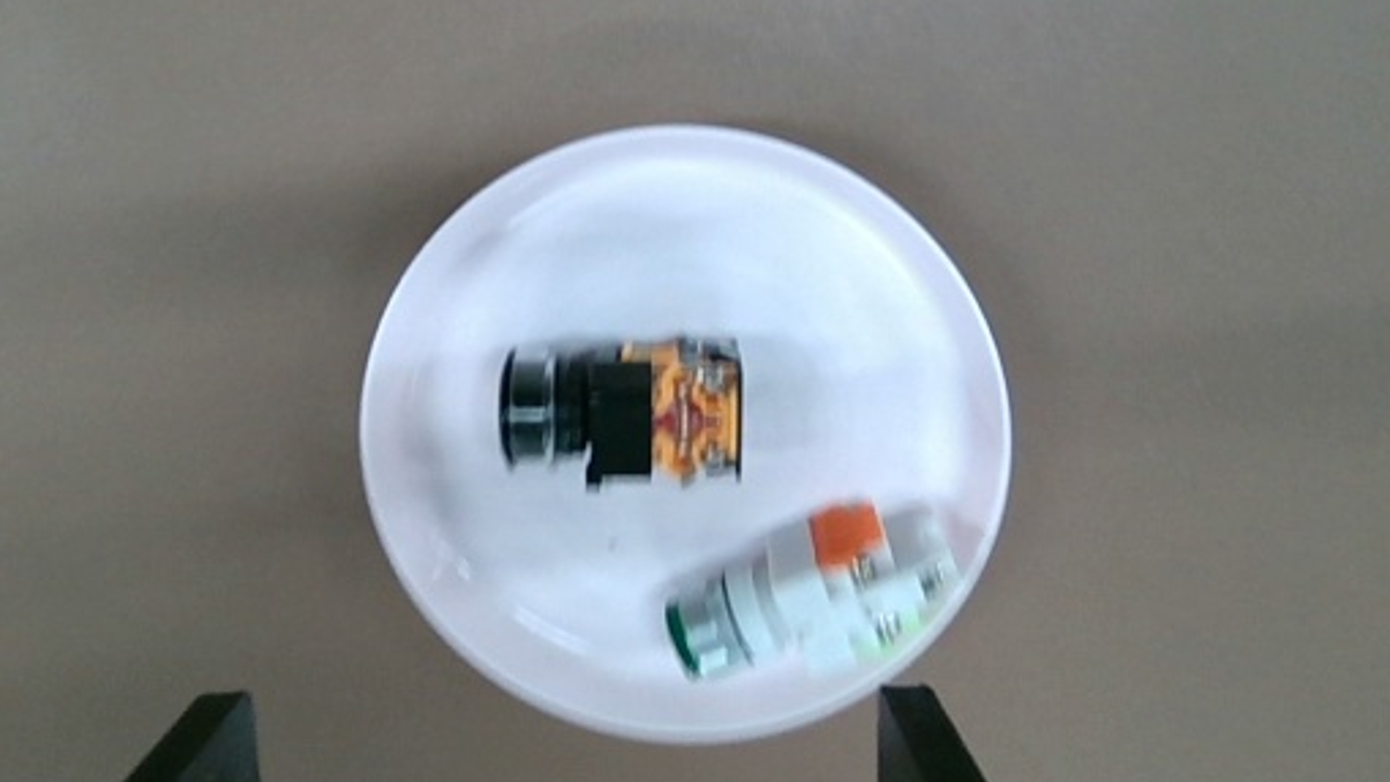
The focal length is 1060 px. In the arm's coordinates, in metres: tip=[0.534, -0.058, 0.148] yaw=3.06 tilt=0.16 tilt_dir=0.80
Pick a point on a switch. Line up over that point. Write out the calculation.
Switch: pixel (622, 415)
Going straight down, the gripper lands at: (638, 432)
Error right in the picture ≈ -0.004 m
Error up in the picture ≈ 0.005 m
Picture right, in the arm's axes = (cos(yaw), sin(yaw)) = (cos(3.06), sin(3.06)) = (-0.997, 0.082)
Picture up, in the arm's axes = (-sin(yaw), cos(yaw)) = (-0.082, -0.997)
Move = error right × picture right + error up × picture up = -0.004 × (-0.997, 0.082) + 0.005 × (-0.082, -0.997) = (0.004, -0.005) m
Target = tip + move = (0.534, -0.058) + (0.004, -0.005) = (0.538, -0.063) m
Distance to move = √(0.004² + (-0.005)²) = 0.006 m
Lined up before moving (within 0.02 m)? 0.006 < 0.02, so yes
